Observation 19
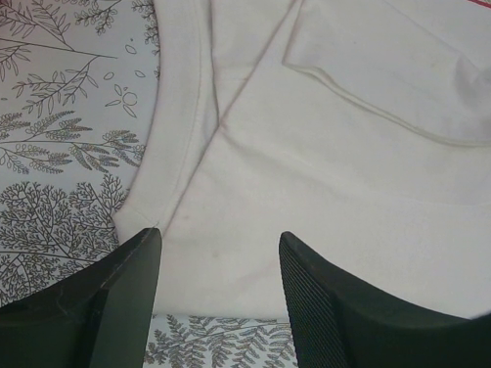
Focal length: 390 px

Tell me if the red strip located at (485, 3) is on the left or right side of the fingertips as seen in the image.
Right.
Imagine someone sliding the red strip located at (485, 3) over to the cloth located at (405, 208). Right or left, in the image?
Left.
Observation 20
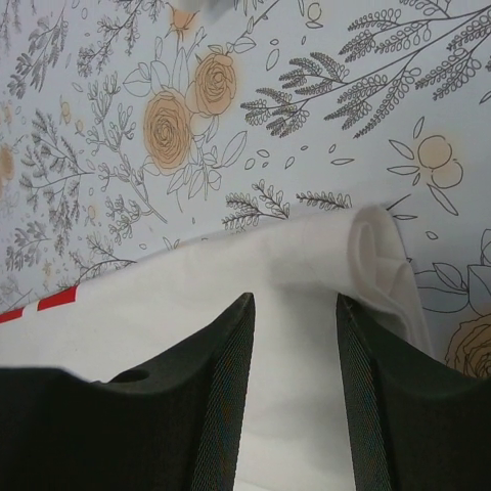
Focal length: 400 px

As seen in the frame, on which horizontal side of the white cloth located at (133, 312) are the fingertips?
Right.
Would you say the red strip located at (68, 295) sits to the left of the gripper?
Yep.
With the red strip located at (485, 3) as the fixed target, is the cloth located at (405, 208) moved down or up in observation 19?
Up.
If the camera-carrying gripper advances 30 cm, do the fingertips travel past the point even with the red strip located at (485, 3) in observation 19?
Yep.
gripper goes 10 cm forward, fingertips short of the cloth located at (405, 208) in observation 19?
Nope.
